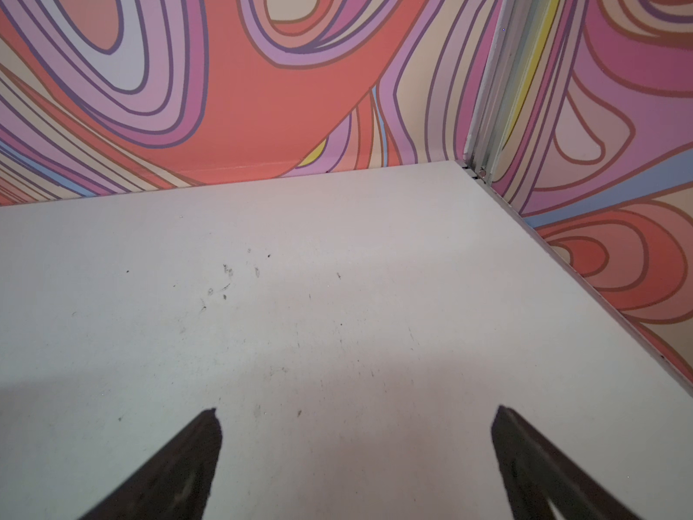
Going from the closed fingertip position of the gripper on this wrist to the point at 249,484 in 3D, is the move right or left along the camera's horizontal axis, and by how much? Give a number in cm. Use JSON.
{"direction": "left", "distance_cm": 5.2}

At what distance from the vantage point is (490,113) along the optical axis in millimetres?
406

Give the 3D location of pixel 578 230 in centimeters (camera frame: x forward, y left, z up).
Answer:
(31.9, -25.9, 3.0)

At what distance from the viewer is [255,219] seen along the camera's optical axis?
0.324 meters

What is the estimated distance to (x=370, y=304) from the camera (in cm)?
23.9

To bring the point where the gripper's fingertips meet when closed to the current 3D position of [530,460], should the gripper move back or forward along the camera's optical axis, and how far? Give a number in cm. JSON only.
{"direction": "back", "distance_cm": 2.0}

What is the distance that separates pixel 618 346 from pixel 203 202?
1.351 ft

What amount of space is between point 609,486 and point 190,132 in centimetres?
48.0

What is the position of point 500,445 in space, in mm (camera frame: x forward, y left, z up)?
(89, -48, -54)

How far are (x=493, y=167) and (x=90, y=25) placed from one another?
514mm

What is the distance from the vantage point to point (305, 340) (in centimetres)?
21.6

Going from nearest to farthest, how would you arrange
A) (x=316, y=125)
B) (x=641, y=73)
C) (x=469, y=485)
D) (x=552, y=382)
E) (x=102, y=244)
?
(x=469, y=485), (x=552, y=382), (x=641, y=73), (x=102, y=244), (x=316, y=125)

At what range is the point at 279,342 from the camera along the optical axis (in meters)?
0.216

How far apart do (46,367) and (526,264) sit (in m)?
0.386

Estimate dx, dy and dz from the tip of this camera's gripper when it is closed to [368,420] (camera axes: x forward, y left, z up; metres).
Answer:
(0.082, -0.013, -0.041)

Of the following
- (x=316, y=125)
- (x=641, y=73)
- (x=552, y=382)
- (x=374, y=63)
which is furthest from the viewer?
(x=316, y=125)

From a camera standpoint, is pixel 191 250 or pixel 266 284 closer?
pixel 266 284

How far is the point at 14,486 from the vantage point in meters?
0.157

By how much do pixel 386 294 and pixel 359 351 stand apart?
0.184 feet

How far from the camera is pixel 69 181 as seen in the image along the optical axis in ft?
1.246

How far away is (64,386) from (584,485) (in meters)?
0.273

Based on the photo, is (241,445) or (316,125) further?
(316,125)

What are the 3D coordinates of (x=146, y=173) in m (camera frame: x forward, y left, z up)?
(0.390, 0.265, 0.107)

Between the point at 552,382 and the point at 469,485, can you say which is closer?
the point at 469,485

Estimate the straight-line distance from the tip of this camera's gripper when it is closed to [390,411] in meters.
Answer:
0.097

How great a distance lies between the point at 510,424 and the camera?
8.3 cm

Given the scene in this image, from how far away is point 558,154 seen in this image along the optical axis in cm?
33.3
